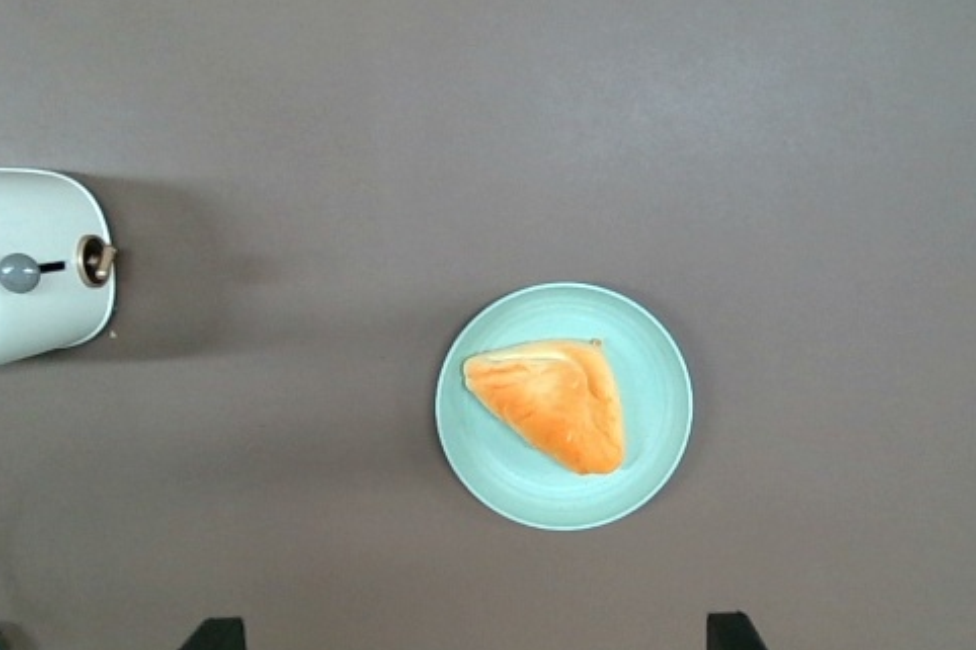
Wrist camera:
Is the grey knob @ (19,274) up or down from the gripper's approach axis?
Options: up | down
up

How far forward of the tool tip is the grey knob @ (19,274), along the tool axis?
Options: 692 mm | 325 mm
325 mm

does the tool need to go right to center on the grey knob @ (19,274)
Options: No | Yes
No

